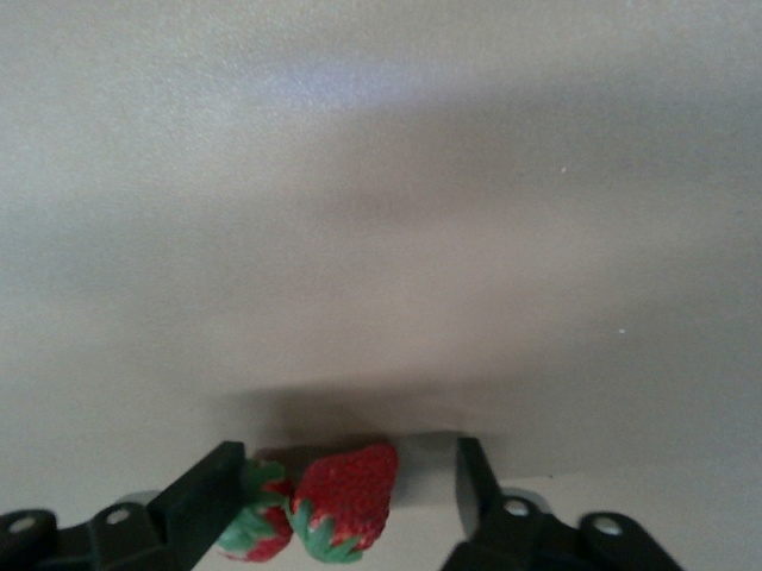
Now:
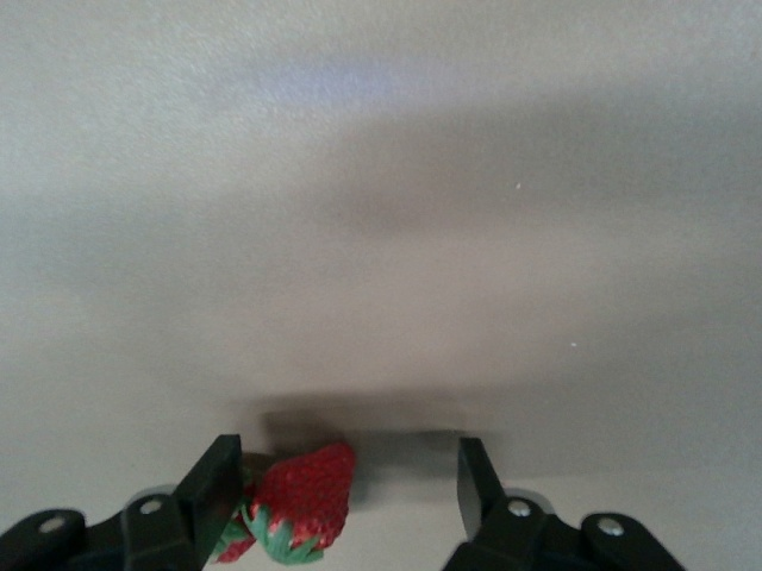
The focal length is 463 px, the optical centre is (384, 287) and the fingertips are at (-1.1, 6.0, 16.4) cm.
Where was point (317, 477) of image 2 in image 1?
[360, 475]
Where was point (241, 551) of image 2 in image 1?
[271, 549]
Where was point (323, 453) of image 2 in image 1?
[367, 452]
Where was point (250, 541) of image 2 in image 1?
[280, 540]
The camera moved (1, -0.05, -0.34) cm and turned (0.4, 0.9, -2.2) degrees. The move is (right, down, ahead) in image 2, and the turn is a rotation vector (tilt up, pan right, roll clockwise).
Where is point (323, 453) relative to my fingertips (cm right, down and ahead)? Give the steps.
In image 1: (367, 452)
Lens distortion: small
Corrected for the turn = (367, 452) rotated by (-0.4, -0.9, 2.2) degrees = (353, 455)
Disparity in x = 353 - 323 = 30 px
Pixels from centre = 353 - 384 = -31 px
Depth = (focal length · move right - pixels from centre · move ahead) / disparity = (463 · 1 - (-31) · (-0.34)) / 30 = (463 - 10.54) / 30 = 452.46 / 30 = 15.1 cm
Right of the camera = (x - centre x) · depth / focal length = (323 - 384) · 15.1 / 463 = -2.0 cm
Down from the camera = (y - centre y) · depth / focal length = (453 - 287) · 15.1 / 463 = 5.4 cm
From the fingertips = (right, down, depth) - fingertips = (-2.0, 5.4, 15.1) - (-1.1, 6.0, 16.4) = (-0.9, -0.6, -1.3) cm
Would closing now pinch that exact spot? yes
